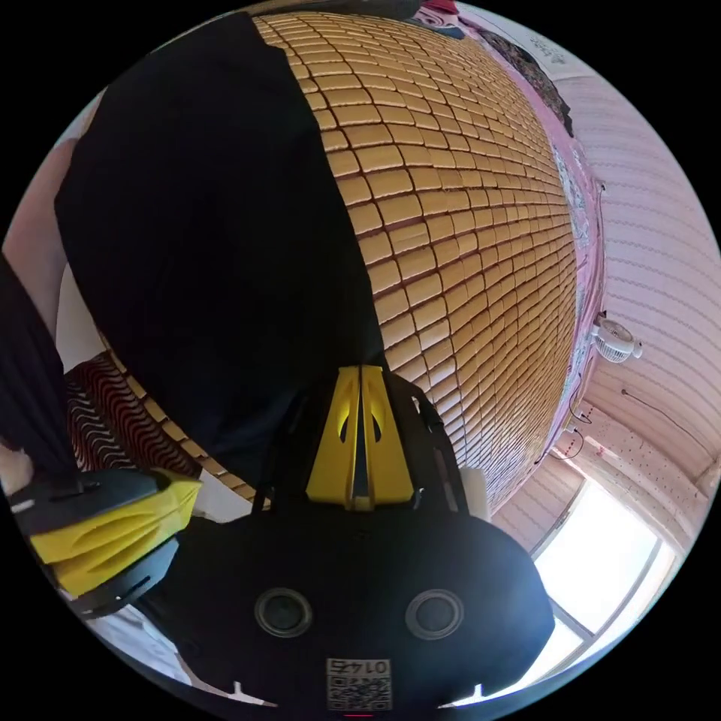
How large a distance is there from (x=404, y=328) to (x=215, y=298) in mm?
143

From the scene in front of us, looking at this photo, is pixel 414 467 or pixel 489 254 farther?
pixel 489 254

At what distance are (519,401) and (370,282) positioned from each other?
0.407 m

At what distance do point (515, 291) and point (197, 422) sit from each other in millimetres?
383

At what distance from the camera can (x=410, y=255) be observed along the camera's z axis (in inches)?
6.01

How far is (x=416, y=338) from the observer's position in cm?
18.4

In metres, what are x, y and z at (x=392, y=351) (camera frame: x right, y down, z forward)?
(0.025, -0.015, 0.177)

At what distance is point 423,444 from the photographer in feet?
0.237

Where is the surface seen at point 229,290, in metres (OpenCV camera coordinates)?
(-0.081, -0.048, 0.109)

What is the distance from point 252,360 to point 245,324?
25 mm

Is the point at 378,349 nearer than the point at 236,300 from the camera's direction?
No

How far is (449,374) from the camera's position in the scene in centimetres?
22.2

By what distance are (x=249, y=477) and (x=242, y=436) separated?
0.173ft

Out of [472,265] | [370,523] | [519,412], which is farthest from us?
[519,412]

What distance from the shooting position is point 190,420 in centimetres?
12.6

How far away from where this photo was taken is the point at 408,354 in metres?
0.186

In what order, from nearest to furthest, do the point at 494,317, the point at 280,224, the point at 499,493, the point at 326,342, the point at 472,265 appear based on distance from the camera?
1. the point at 280,224
2. the point at 326,342
3. the point at 472,265
4. the point at 494,317
5. the point at 499,493

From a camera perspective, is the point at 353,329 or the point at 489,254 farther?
the point at 489,254

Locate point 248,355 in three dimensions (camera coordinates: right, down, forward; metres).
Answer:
(-0.076, -0.009, 0.129)

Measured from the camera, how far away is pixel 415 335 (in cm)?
18.3

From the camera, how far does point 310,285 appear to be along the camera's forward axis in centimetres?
12.8

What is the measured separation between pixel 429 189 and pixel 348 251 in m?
0.101

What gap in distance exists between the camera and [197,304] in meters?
0.103
